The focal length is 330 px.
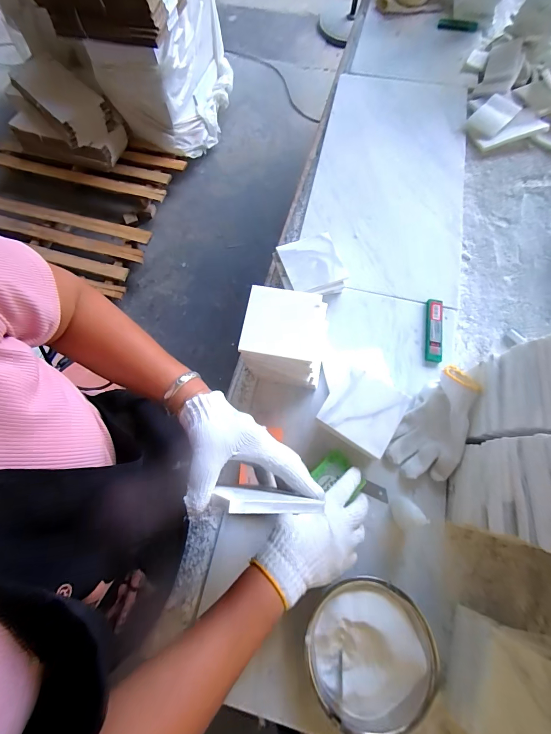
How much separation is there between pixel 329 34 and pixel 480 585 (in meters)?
2.885

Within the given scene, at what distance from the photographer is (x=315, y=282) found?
1.878 feet

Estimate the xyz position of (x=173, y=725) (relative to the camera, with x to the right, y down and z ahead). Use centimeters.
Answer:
(-8.2, 28.0, 27.5)

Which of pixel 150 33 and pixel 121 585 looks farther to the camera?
pixel 150 33

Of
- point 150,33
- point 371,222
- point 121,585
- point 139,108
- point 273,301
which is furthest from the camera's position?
point 139,108

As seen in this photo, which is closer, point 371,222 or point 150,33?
point 371,222

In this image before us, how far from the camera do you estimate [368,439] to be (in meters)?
0.463

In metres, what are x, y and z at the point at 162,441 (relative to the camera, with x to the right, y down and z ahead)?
(-0.140, 0.089, 0.404)

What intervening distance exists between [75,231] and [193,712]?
70.05 inches

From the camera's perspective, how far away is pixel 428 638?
41.3 centimetres

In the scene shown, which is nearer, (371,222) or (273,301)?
(273,301)

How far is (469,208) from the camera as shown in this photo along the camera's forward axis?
674 millimetres

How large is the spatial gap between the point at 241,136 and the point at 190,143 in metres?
0.355

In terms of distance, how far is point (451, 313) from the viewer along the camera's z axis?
0.595 meters

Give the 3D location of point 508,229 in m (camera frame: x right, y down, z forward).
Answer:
(0.457, -0.277, 0.659)

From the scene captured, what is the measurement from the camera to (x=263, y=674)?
45.2 cm

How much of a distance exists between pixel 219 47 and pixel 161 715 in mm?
2441

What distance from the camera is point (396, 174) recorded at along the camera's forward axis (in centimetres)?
68.8

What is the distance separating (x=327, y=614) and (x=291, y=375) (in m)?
0.296

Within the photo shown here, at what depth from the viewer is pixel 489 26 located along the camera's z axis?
81.1 centimetres

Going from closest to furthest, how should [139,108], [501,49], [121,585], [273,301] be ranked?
1. [121,585]
2. [273,301]
3. [501,49]
4. [139,108]

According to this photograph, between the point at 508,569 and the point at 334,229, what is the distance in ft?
1.995

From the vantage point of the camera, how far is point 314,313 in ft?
1.520
